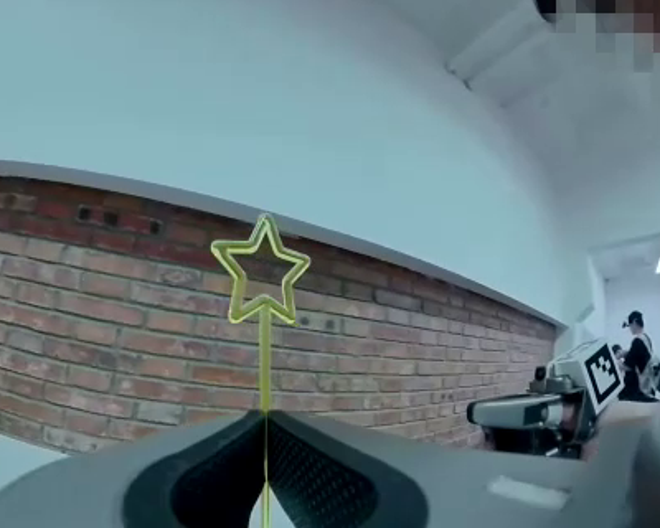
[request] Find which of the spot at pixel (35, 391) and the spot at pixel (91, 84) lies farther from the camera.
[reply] spot at pixel (91, 84)
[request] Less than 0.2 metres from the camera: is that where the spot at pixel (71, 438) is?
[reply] nope
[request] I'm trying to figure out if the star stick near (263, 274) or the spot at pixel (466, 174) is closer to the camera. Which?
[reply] star stick near (263, 274)
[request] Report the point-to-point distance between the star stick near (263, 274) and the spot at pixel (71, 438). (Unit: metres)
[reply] 0.666
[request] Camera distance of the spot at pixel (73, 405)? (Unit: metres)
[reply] 0.320
